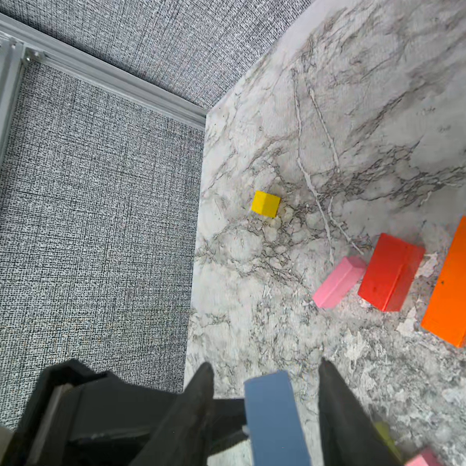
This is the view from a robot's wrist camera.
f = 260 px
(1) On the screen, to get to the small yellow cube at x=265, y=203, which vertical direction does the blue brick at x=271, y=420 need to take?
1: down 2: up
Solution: 2
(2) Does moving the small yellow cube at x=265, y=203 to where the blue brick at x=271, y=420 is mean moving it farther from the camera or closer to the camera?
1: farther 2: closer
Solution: 2
